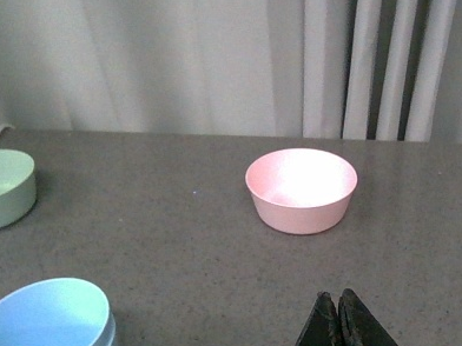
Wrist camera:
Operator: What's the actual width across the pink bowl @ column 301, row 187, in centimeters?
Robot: 11.3
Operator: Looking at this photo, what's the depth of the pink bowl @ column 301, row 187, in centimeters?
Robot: 56.1
